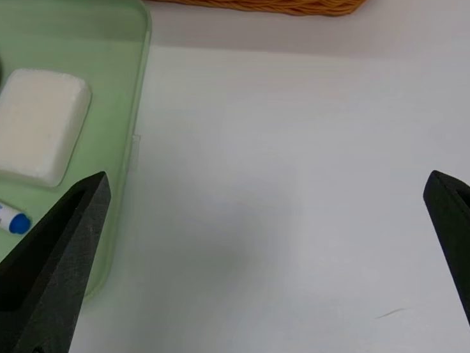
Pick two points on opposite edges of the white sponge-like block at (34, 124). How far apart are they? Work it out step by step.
Physical size ≈ 8.5 cm
Endpoints: (15, 176), (54, 72)
Size in pixels = √((54 − 15)² + (176 − 72)²) = 111 px
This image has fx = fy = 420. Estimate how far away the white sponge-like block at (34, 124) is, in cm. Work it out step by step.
Distance from the camera = focal length × physical size / size in pixels = 420 × 8.5 / 111 = 32.2 cm
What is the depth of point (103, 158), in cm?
32.2
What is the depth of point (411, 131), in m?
0.327
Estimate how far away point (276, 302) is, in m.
0.290
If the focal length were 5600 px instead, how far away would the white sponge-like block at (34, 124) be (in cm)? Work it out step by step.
Distance from the camera = focal length × physical size / size in pixels = 5600 × 8.5 / 111 = 428.8 cm
